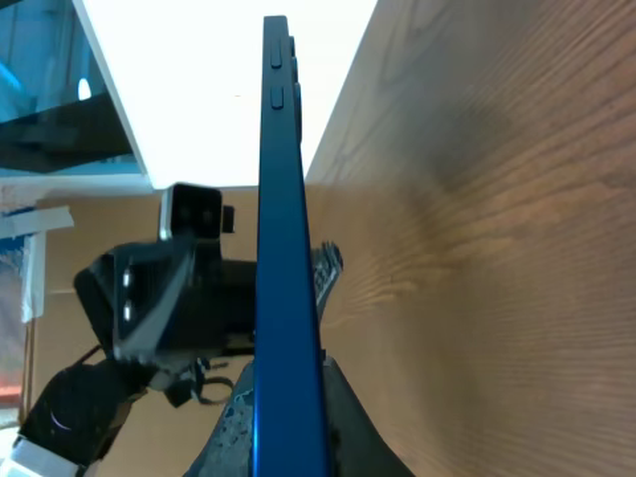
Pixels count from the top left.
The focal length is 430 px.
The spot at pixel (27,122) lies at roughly 31 in from the camera.
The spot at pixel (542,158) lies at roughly 11 in from the camera.
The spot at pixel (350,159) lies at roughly 26 in from the camera.
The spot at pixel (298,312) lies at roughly 3 in from the camera.
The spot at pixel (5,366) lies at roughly 31 in from the camera.
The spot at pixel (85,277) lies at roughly 13 in from the camera.
